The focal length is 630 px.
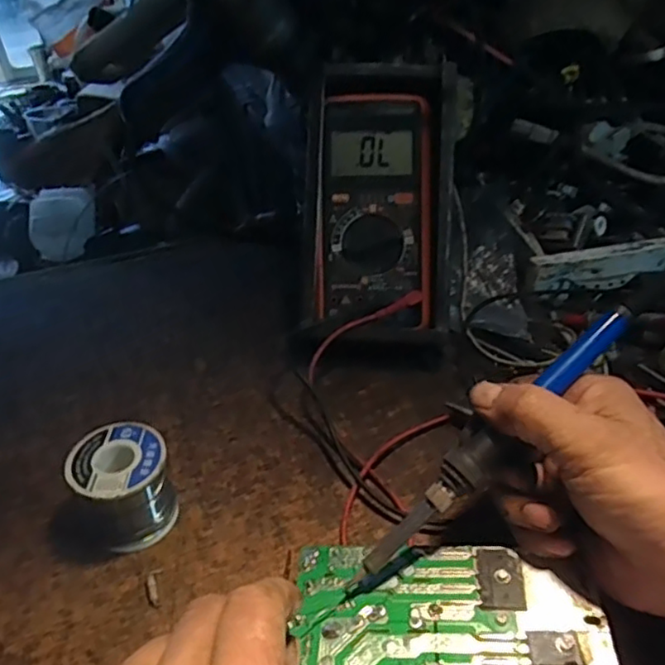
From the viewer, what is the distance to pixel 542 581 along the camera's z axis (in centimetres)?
29.4

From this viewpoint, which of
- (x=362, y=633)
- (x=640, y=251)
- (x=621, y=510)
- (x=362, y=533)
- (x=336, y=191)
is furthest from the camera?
(x=640, y=251)

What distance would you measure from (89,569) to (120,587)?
0.071 feet

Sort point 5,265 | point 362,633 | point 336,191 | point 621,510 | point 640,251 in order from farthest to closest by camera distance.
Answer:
point 5,265 > point 640,251 > point 336,191 > point 362,633 > point 621,510

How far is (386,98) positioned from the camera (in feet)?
1.558

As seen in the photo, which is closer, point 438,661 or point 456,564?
point 438,661

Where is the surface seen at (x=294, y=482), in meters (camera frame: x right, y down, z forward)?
(-0.024, 0.093, 0.388)

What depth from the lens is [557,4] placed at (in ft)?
2.046

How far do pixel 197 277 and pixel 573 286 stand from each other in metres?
0.328

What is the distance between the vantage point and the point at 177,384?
0.454 meters

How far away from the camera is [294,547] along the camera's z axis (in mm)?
354

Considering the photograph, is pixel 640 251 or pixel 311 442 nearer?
pixel 311 442

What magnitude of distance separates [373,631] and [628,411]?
0.153 meters

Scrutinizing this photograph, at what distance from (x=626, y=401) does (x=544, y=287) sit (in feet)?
0.815

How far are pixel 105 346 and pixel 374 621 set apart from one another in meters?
0.310

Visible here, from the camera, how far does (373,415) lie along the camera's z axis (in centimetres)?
43.4

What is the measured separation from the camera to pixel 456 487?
29.6 cm

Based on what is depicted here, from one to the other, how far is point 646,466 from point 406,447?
17.5 centimetres

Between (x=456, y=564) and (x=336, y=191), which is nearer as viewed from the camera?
(x=456, y=564)

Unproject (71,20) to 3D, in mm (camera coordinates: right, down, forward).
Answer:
(-1017, -1217, 2448)

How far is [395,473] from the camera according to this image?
15.66 inches

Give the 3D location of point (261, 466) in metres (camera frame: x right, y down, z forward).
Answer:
(-0.045, 0.085, 0.399)

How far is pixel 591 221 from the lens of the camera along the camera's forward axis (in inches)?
21.34
